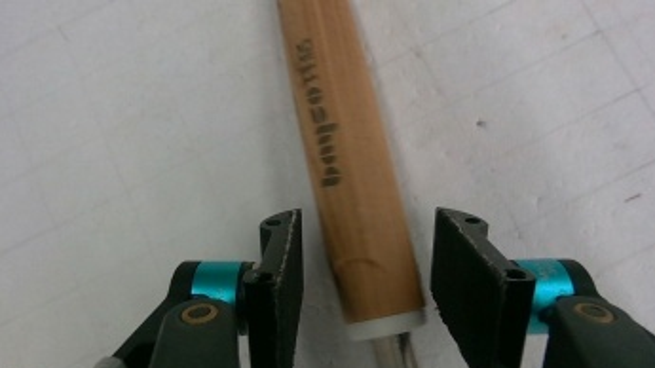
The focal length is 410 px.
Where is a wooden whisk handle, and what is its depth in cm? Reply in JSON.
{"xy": [352, 162], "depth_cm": 10.3}
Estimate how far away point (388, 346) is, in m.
0.108
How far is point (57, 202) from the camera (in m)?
0.123
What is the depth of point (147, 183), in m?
0.121
